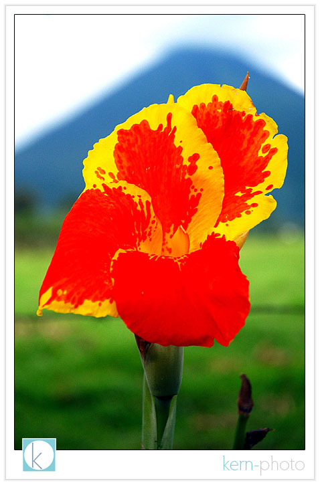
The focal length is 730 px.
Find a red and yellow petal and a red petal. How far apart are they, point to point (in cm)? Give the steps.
Red and yellow petal: pixel (240, 154), depth ~ 35.1 cm
Red petal: pixel (183, 295), depth ~ 32.3 cm
Difference across the image ~ 7.2 cm
Depth difference = 35.1 - 32.3 = 2.8 cm
Total distance = sqrt(difference across the image**2 + depth difference**2) = sqrt(7.2**2 + 2.8**2) = 7.7 cm
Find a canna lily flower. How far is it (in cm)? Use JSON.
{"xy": [170, 219], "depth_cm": 35.5}
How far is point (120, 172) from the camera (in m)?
0.35
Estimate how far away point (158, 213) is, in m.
0.35
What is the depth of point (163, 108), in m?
0.35
